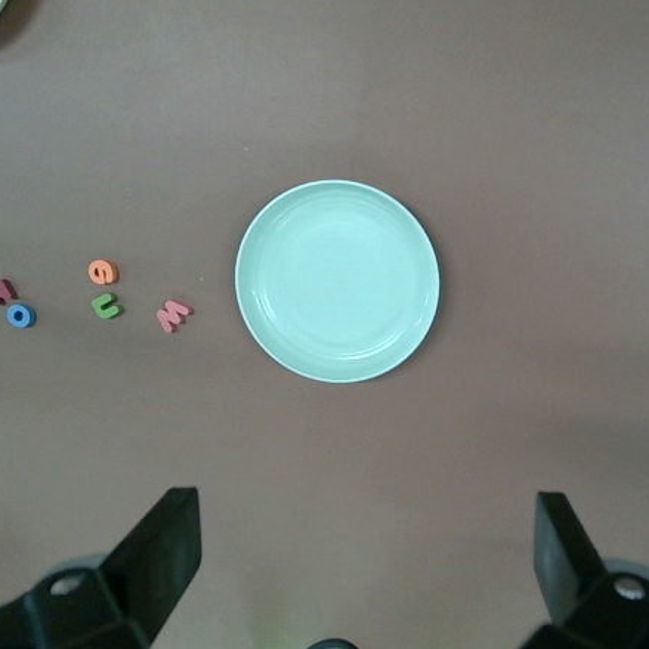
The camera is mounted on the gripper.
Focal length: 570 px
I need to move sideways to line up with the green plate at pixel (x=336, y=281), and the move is 5.9 cm to the left.
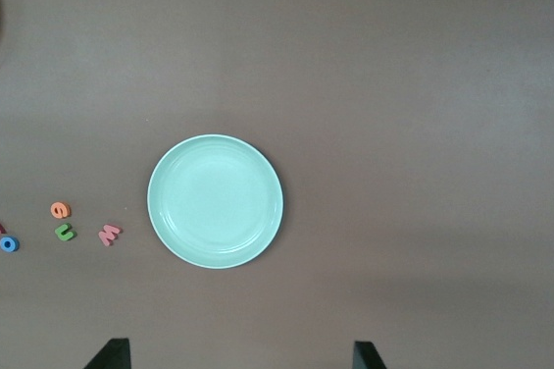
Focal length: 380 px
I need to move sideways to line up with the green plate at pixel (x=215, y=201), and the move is 6.8 cm to the left.
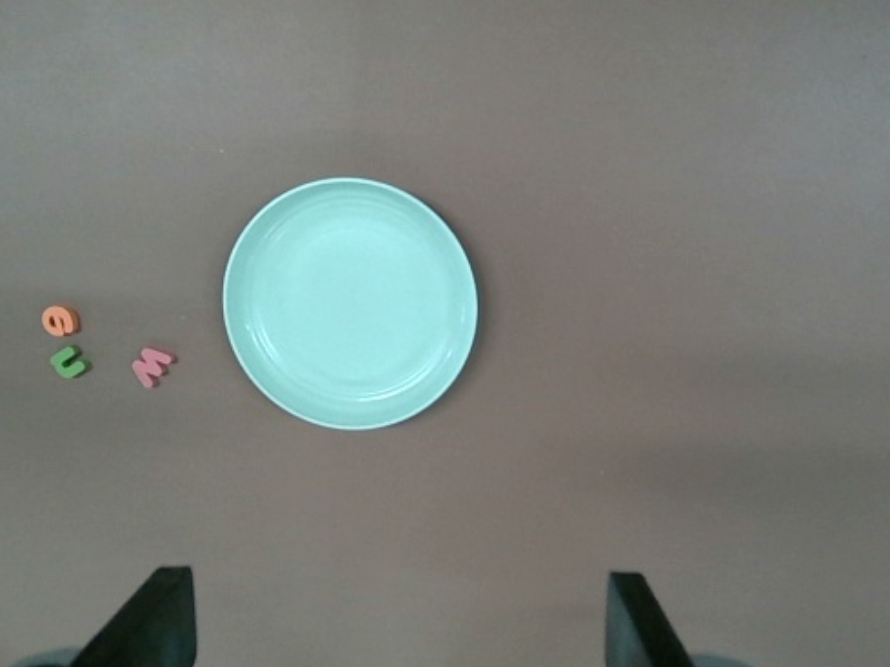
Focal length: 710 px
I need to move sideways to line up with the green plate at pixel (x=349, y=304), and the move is 6.8 cm to the left.
